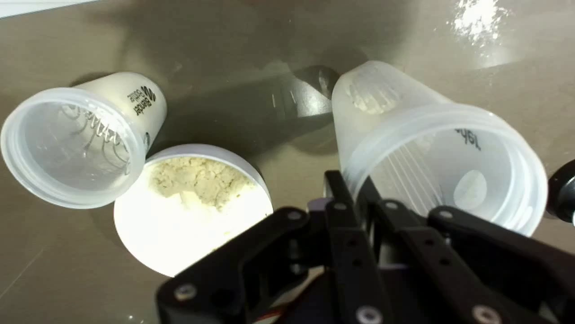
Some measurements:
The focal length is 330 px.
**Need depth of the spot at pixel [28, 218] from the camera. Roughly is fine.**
~41 centimeters

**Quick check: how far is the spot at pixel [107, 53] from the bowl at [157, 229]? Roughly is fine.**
~19 centimeters

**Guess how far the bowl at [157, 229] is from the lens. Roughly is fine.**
~35 centimeters

